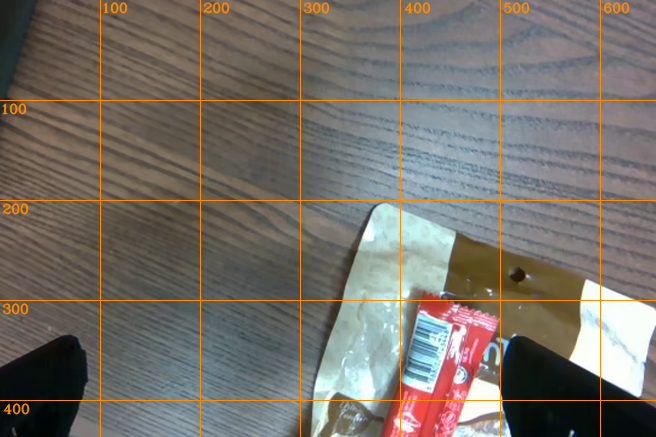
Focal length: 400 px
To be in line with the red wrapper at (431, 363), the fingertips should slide 64mm right.
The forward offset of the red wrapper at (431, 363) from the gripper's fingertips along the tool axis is 57mm.
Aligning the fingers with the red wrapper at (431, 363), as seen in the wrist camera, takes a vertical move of 61mm down.
